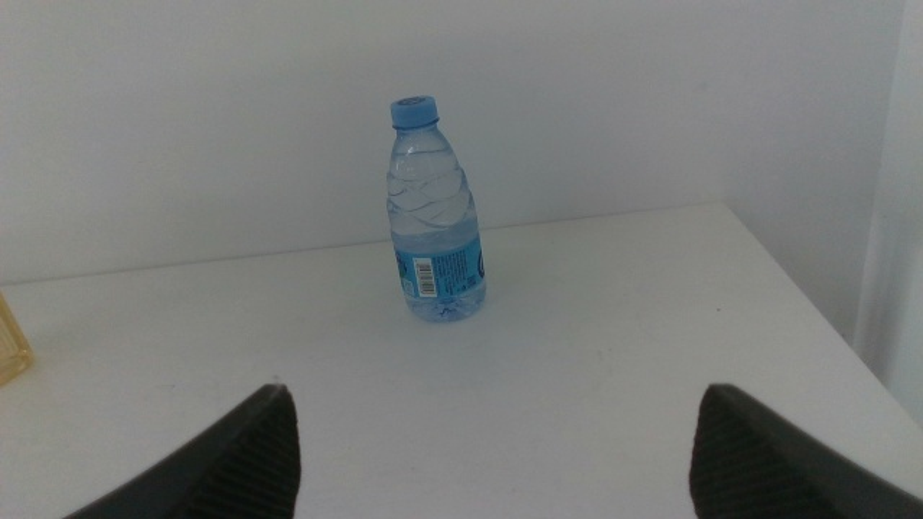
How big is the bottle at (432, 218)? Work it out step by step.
Physical size ≈ 16.4 cm
Edge pixels: (414, 97), (448, 320)
Apparent size = √((448 - 414)² + (320 - 97)²) = 226 px
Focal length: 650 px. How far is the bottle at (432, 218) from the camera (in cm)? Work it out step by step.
Depth = focal length · physical size / apparent size = 650 · 16.4 / 226 = 47.2 cm
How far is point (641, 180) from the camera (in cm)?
61.8
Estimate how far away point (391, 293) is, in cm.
55.3
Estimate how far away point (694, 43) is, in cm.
55.7
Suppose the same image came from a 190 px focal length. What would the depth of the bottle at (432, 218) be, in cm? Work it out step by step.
Depth = focal length · physical size / apparent size = 190 · 16.4 / 226 = 13.8 cm
